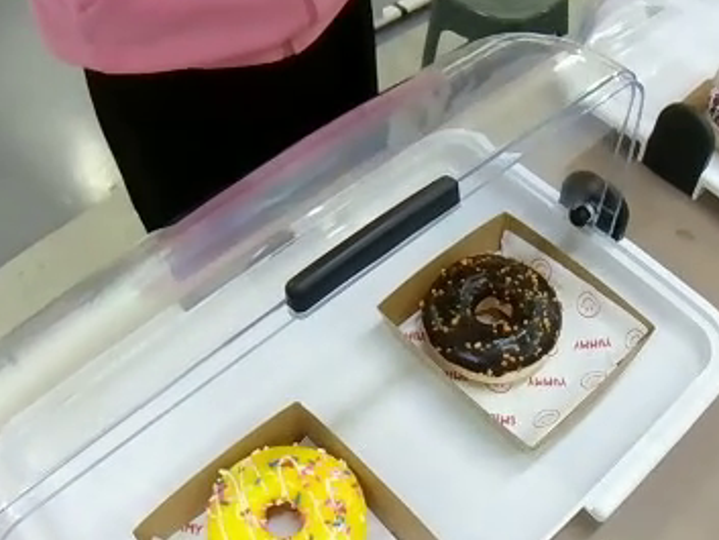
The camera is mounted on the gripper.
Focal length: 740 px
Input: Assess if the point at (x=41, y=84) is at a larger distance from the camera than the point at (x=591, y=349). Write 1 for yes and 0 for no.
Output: 1
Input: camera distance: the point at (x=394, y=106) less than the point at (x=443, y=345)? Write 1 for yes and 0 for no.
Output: 1
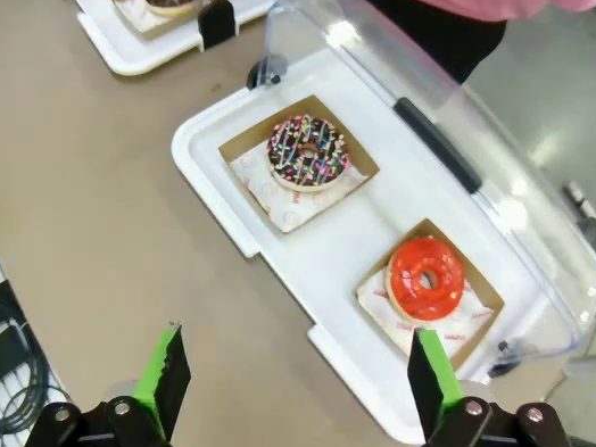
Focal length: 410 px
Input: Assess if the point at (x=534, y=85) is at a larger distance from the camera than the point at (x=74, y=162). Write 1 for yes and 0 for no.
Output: 1
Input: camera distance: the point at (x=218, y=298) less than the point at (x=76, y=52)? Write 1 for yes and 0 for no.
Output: 1
